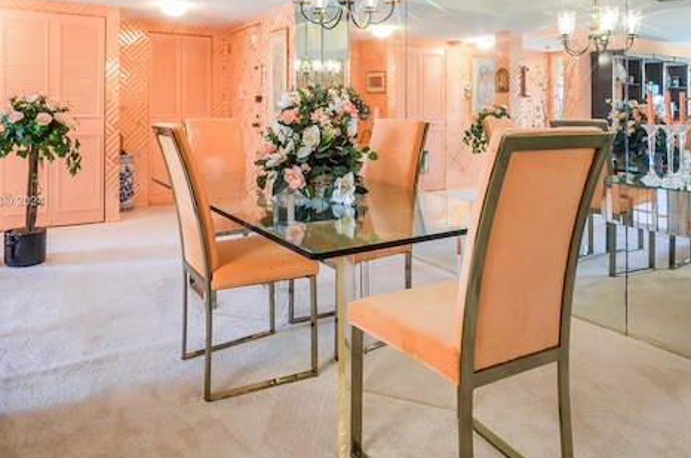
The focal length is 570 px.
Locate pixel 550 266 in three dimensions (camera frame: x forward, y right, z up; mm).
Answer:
(1531, 541, -96)

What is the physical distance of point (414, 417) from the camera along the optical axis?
2.10 metres

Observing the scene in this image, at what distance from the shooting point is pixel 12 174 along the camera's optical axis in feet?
17.9

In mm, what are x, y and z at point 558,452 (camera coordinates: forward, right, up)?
(1883, 678, -712)

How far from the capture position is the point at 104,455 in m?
1.82

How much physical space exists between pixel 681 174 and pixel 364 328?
6.73ft

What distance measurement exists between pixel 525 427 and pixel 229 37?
21.5ft

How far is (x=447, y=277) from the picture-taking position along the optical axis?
400 cm

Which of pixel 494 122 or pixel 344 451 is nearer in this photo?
pixel 344 451

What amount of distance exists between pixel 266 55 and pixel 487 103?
3.18 metres

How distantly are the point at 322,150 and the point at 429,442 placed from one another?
3.91 ft

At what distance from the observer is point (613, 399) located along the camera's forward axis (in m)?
2.23

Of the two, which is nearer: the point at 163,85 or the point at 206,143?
the point at 206,143

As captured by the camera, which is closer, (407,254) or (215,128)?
(407,254)

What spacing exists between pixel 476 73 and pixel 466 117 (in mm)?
330

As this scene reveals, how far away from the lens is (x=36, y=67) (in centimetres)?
547

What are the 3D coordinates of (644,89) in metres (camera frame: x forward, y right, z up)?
(3.04, 1.58, 0.74)

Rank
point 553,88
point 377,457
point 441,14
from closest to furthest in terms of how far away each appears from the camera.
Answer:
point 377,457 → point 553,88 → point 441,14

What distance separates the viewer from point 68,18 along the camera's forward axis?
5.57m

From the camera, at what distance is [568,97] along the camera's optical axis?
343 centimetres

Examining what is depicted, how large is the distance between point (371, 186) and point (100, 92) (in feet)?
13.1

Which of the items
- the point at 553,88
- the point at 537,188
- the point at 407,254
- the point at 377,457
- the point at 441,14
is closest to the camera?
the point at 537,188

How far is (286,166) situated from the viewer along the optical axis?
8.01 ft
